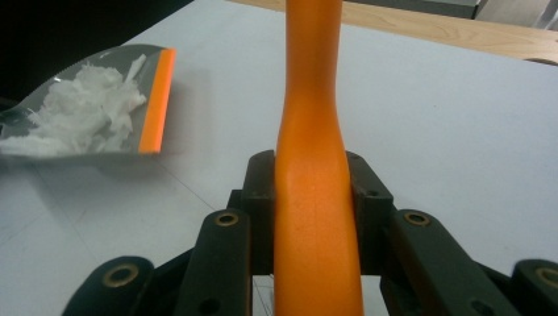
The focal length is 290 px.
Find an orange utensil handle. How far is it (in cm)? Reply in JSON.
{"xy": [316, 269], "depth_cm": 6.8}
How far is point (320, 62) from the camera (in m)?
0.094
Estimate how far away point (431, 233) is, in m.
0.064
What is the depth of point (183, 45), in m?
0.437
